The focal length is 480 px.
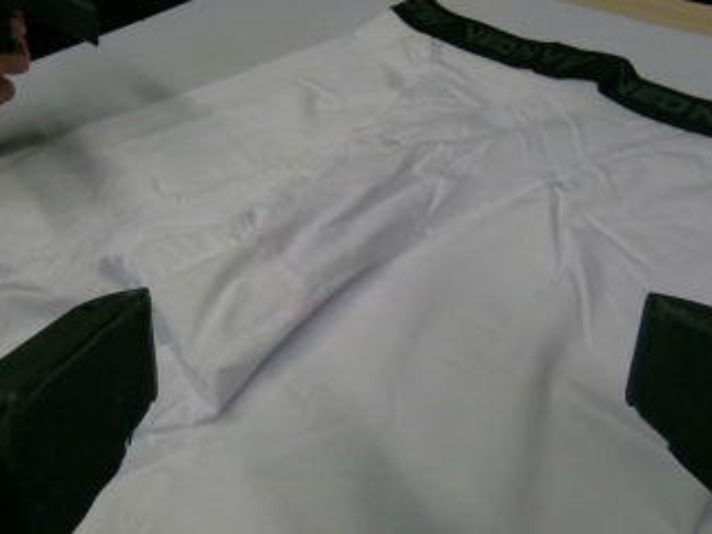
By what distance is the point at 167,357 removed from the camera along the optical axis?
0.208m

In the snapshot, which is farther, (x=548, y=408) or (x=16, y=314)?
(x=16, y=314)

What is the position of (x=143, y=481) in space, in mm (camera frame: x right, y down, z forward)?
(-79, 79, 175)

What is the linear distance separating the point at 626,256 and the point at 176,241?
0.212 m

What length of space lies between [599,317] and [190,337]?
0.550 ft

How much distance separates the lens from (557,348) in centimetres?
19.0

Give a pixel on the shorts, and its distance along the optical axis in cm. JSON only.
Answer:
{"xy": [450, 256], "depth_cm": 22.8}

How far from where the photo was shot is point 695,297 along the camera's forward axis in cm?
19.8

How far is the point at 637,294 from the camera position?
0.202m

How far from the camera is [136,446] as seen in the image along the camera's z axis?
0.184 meters

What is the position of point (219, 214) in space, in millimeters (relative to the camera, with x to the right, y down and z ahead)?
(-77, -29, 270)

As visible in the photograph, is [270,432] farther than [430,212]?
No

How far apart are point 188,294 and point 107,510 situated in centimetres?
8.8

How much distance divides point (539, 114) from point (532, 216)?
0.089 metres

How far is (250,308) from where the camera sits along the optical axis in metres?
0.204

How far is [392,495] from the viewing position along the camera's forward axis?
6.36 inches

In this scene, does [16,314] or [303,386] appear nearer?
[303,386]

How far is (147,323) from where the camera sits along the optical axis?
0.278ft
